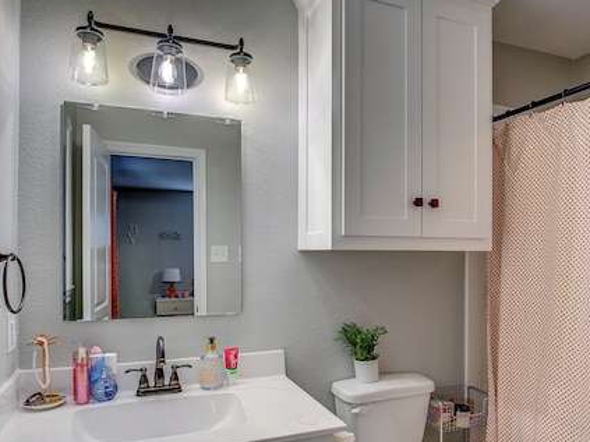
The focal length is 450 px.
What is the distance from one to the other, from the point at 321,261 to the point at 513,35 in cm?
146

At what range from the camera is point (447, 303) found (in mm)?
2040

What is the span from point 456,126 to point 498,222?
0.48 meters

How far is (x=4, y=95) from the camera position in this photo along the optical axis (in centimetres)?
142

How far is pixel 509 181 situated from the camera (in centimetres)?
182

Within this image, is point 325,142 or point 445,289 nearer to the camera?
point 325,142

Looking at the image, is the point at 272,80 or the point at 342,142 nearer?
the point at 342,142

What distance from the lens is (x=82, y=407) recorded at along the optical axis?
142 centimetres

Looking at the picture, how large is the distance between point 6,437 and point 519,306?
69.5 inches

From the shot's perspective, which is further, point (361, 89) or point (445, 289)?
point (445, 289)

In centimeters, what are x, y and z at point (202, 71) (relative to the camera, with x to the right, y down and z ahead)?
(-34, -55, 174)

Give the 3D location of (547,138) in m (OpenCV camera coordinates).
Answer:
(0.96, -0.31, 1.68)

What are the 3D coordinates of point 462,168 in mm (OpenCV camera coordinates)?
(631, -197, 1676)

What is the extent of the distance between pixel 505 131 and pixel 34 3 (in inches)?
70.0

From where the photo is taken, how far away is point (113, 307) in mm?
1598

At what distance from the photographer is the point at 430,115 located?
1.63 metres

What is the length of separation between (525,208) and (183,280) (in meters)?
1.35

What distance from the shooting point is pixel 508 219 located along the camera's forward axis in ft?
5.98

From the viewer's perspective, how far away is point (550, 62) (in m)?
2.33

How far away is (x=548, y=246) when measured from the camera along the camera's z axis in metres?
1.66

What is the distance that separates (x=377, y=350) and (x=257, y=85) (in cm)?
120
